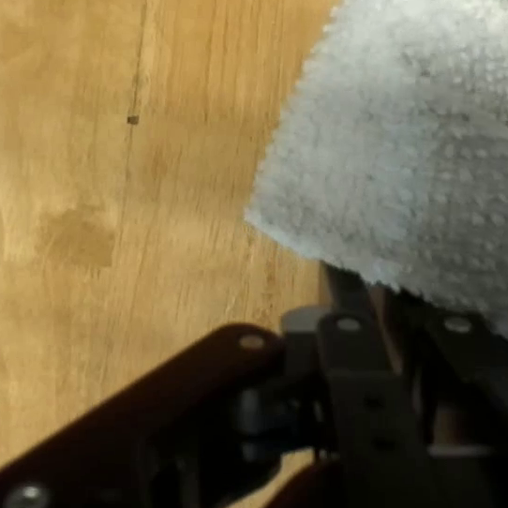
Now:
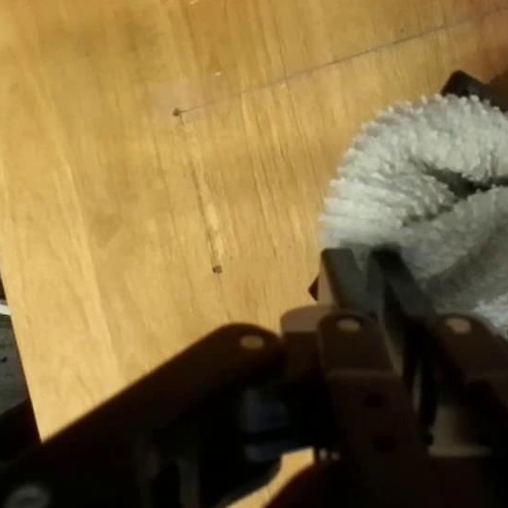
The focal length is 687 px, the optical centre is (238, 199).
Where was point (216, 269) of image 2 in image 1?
[132, 120]
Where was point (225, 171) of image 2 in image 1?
[181, 15]
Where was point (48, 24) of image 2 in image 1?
out of view
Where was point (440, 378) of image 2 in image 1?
on the gripper
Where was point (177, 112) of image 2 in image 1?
out of view
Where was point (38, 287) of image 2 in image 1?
out of view
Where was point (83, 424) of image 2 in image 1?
on the gripper
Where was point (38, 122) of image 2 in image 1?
out of view
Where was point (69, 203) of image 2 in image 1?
out of view
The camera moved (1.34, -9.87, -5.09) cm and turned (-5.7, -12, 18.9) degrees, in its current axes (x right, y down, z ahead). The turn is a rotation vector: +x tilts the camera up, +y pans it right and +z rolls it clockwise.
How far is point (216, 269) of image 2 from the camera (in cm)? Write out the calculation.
Match in image 1: (132, 120)
Lens distortion: small
Corrected for the turn = (132, 120) rotated by (5.7, 12, -18.9) degrees = (243, 68)
Parallax in y = 68 - 269 = -201 px
Pixels from centre = 68 - 199 = -131 px
Depth = (focal length × move down - pixels from centre × move ahead) / parallax = (687 × (-9.87) - (-131) × (-5.09)) / (-201) = (-6780.69 - 666.79) / (-201) = -7447.48 / (-201) = 37.1 cm
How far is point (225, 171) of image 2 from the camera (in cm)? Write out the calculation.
Match in image 1: (181, 15)
Lens distortion: small
Corrected for the turn = (181, 15) rotated by (5.7, 12, -18.9) degrees = (254, -53)
Parallax in y = -53 - 171 = -224 px
Pixels from centre = -53 - 199 = -252 px
Depth = (focal length × move down - pixels from centre × move ahead) / parallax = (687 × (-9.87) - (-252) × (-5.09)) / (-224) = (-6780.69 - 1282.68) / (-224) = -8063.37 / (-224) = 36.0 cm
